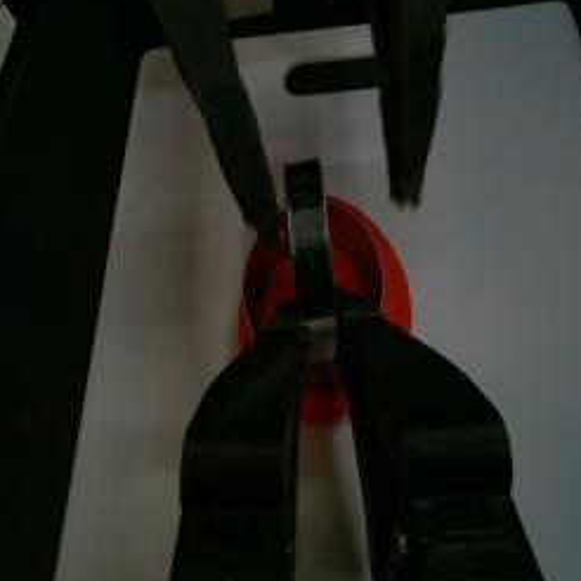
Question: Of the two, the point at [438, 511] and the point at [542, 506], which one is farther back? Tell me briefly.
Answer: The point at [542, 506], I'd say.

Question: Which is closer to where the photo was taken from, the point at [166, 468] or the point at [464, 551]? Tell me briefly.
Answer: The point at [464, 551], by the look of it.

Question: Estimate how far the point at [166, 468] lies from the point at [542, 506] in the physical scene. Tell me briefly.
Answer: roughly 153mm

Question: From this vantage point, how far off is the point at [211, 544]? Answer in a sentence.
Answer: The camera is 67mm from the point at [211, 544].

Question: depth from camera for the point at [490, 421]
Tell me briefly.
Answer: Somewhere near 73mm.

